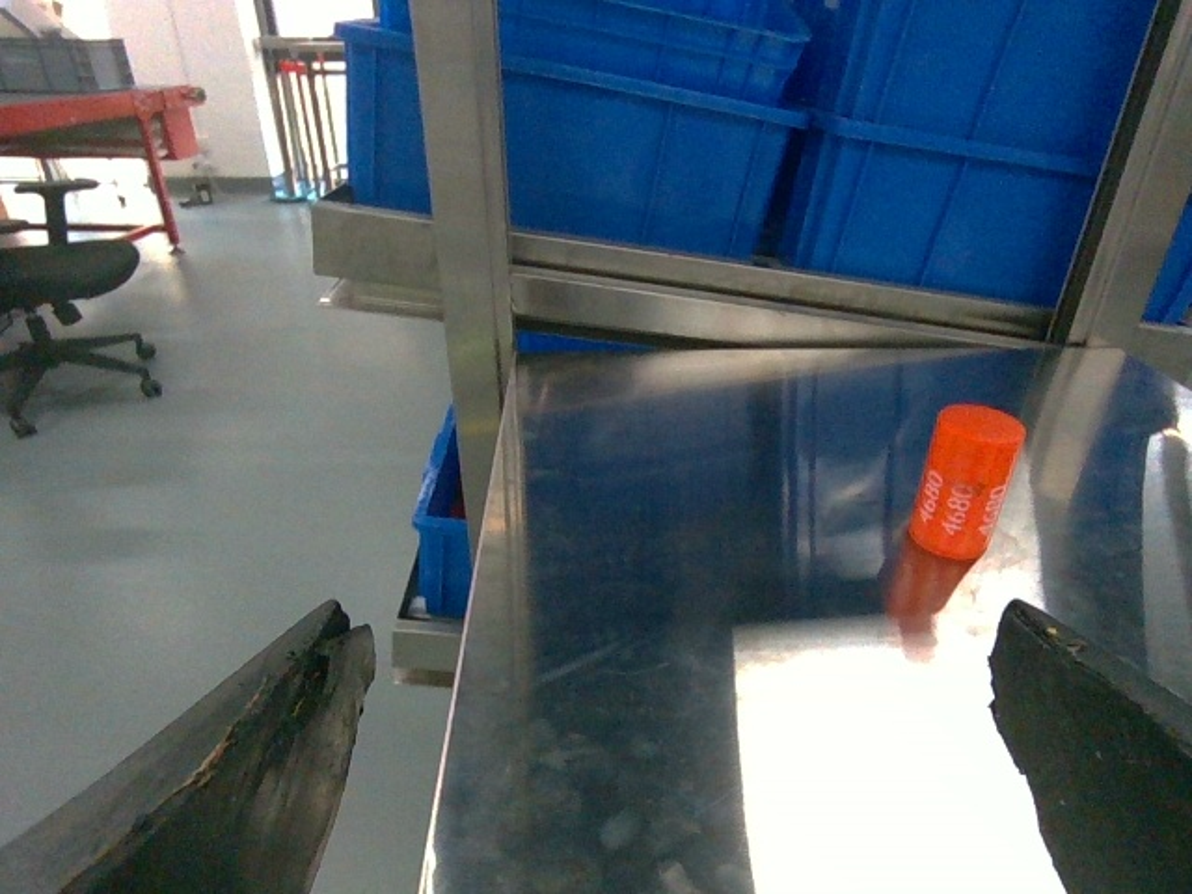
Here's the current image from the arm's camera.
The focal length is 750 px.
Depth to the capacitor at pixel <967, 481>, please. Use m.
0.426 m
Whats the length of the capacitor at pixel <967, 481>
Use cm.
9.4 cm
